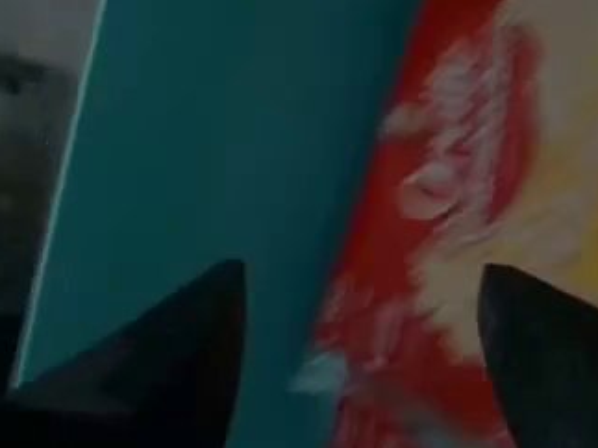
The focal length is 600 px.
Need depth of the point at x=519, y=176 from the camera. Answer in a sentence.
I'd estimate 0.157 meters.
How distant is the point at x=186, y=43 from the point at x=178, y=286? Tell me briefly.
Looks like 0.074 meters.
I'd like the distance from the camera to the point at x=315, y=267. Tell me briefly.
0.219 meters or so.
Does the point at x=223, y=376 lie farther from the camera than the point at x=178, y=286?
No
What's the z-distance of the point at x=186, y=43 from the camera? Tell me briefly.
Roughly 0.172 meters from the viewpoint.
